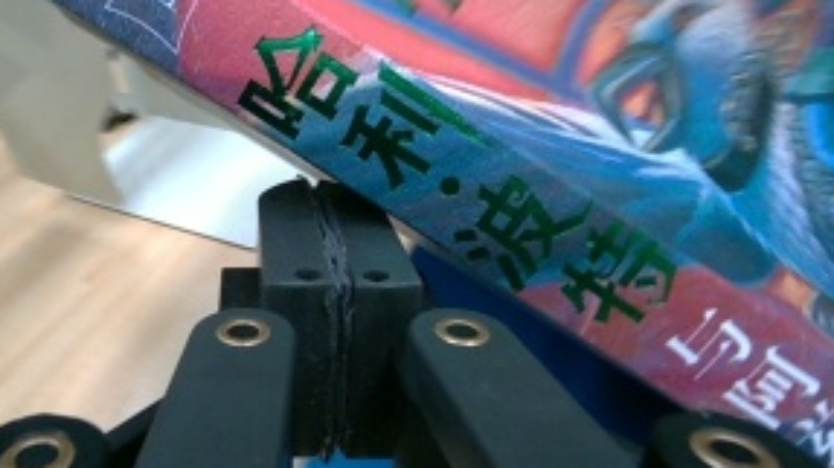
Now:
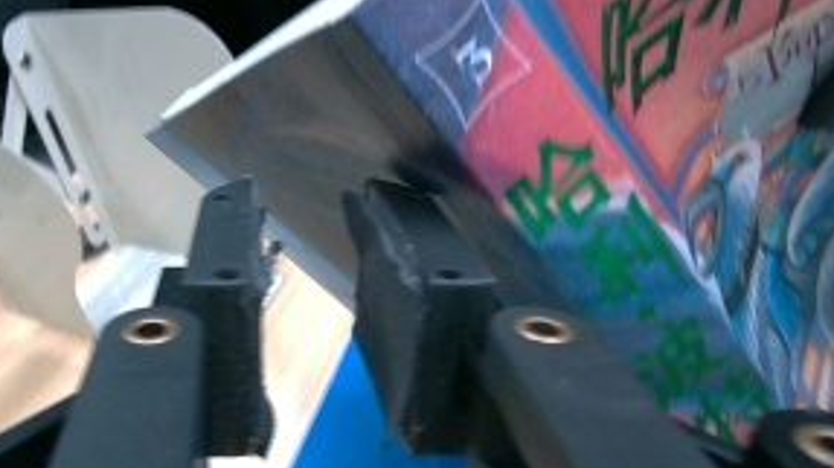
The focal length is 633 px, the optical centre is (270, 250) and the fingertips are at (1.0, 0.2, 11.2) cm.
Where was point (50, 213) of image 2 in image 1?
[76, 70]
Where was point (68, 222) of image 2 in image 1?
[95, 83]
